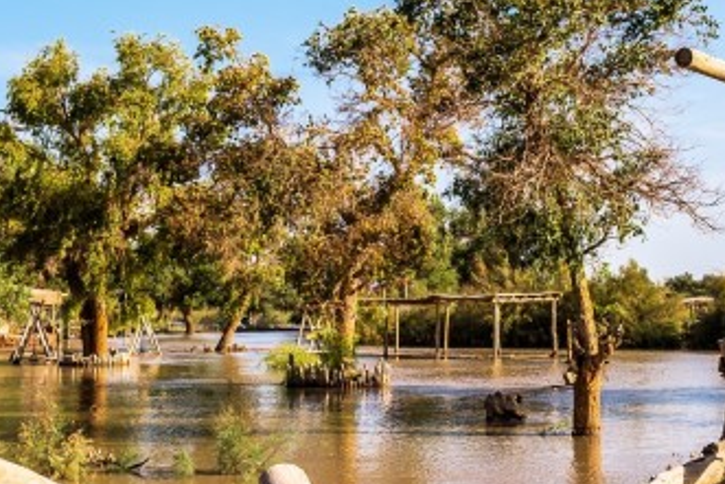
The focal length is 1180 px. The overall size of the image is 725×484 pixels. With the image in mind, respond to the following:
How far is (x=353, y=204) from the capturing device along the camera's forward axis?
28.4 meters

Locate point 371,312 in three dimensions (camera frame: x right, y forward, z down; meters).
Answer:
(0.41, 45.73, 2.65)

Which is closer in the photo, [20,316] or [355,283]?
[355,283]

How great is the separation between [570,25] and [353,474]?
43.0 feet

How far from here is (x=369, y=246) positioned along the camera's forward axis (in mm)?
28427

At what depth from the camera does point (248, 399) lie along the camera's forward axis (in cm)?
2584

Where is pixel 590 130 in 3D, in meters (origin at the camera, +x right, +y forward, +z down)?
(4.86, 24.65, -2.38)

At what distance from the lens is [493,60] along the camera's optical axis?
25217mm

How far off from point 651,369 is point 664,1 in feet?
47.3

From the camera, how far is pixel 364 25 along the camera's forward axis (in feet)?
85.9

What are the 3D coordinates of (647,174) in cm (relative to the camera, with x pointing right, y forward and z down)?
(624, 2524, -148)

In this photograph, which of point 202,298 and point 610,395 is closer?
point 610,395

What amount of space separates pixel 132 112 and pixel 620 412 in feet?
62.0

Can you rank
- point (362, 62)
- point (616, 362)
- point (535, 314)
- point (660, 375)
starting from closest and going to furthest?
point (362, 62), point (660, 375), point (616, 362), point (535, 314)

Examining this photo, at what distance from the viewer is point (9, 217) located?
3574cm

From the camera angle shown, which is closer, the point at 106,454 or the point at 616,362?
the point at 106,454

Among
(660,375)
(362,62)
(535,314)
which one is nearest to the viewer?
(362,62)

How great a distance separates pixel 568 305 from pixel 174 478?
32.3 meters

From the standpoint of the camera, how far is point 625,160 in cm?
2525

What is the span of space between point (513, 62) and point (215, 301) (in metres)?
31.9

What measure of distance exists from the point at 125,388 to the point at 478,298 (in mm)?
12549

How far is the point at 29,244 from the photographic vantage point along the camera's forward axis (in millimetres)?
35368

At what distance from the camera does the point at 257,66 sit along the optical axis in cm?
2950
